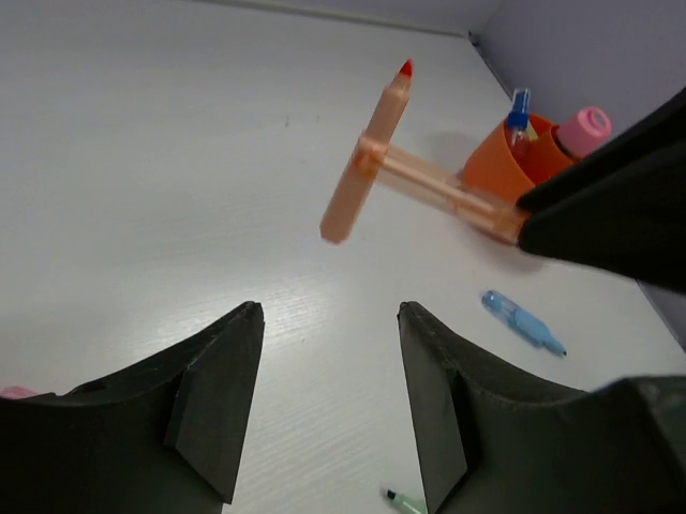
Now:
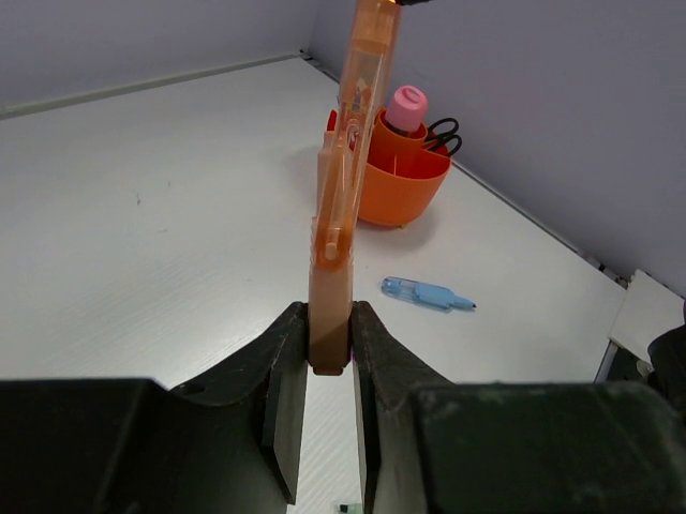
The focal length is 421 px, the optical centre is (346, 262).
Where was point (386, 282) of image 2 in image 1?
[490, 294]
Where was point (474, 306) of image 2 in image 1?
[564, 353]
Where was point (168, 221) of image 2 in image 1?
[308, 153]
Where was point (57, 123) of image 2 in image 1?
[237, 23]
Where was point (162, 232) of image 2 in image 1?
[299, 162]
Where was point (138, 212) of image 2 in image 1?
[284, 134]
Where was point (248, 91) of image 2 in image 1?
[412, 56]
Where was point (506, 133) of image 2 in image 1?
hidden
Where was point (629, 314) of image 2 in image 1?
out of view
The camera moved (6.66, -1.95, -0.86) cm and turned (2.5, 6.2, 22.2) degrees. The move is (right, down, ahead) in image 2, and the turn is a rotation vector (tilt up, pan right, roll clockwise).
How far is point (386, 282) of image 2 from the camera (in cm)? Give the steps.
Match in image 1: (490, 294)
Lens distortion: small
With the camera's turn undone = (490, 294) rotated by (-2.5, -6.2, -22.2) degrees = (447, 264)
Parallax in x = 447 - 386 = 61 px
Pixels from centre = 447 - 346 = 101 px
Depth = (focal length × move right - pixels from centre × move ahead) / parallax = (421 × 6.66 - 101 × (-0.86)) / 61 = (2803.86 - (-86.86)) / 61 = 2890.72 / 61 = 47.4 cm
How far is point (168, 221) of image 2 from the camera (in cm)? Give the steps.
Match in image 1: (308, 153)
Lens distortion: small
With the camera's turn undone = (308, 153) rotated by (-2.5, -6.2, -22.2) degrees = (228, 201)
Parallax in x = 228 - 168 = 60 px
Pixels from centre = 228 - 346 = -118 px
Depth = (focal length × move right - pixels from centre × move ahead) / parallax = (421 × 6.66 - (-118) × (-0.86)) / 60 = (2803.86 - 101.48) / 60 = 2702.38 / 60 = 45.0 cm
